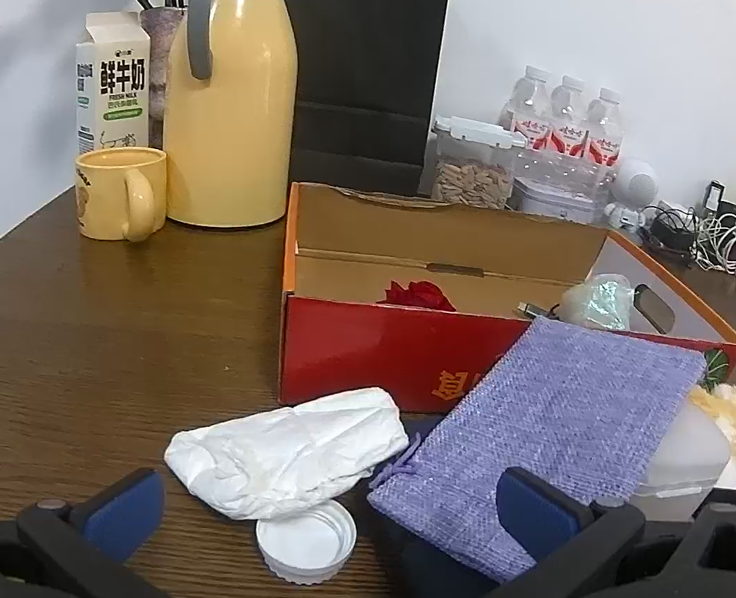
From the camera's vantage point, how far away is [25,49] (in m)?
0.62

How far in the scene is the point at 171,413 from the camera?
0.883 feet

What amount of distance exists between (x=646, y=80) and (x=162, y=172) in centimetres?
73.2

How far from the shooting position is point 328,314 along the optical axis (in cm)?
26.0

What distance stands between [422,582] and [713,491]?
0.424 ft

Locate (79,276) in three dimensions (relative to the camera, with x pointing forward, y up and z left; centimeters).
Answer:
(39.6, 2.3, 24.3)

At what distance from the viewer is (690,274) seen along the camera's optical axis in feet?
2.24

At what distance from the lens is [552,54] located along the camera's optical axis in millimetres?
695

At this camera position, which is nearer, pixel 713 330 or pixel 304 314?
pixel 304 314

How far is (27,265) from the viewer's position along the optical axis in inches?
15.80

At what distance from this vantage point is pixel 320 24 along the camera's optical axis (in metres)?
0.57

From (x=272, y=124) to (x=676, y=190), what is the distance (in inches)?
27.74

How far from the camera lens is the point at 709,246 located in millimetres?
761

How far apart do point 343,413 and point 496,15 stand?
66.3 centimetres

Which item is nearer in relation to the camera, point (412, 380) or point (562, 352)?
point (562, 352)

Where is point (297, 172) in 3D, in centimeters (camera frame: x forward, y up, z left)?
(64.7, 16.1, 8.7)

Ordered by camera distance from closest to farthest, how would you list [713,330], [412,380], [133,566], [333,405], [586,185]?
[133,566] → [333,405] → [412,380] → [713,330] → [586,185]
